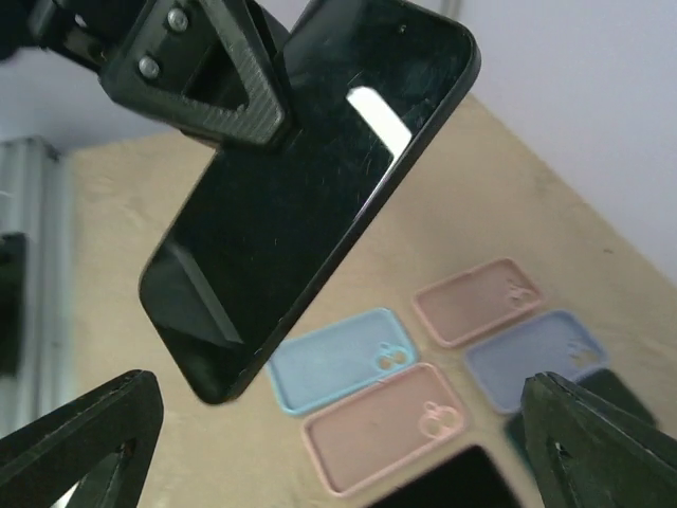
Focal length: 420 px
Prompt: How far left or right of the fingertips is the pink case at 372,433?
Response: Relative to the jaws, the side-to-side position of the pink case at 372,433 is 2.9 centimetres right.

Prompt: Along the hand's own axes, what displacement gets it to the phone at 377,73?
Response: The hand-frame displacement from the fingertips to the phone at 377,73 is 1.0 centimetres right, 6.5 centimetres up and 6.7 centimetres forward.

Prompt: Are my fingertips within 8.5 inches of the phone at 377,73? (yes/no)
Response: yes

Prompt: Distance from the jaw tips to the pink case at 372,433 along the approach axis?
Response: The forward distance from the fingertips along the gripper's pointing direction to the pink case at 372,433 is 20.9 centimetres.

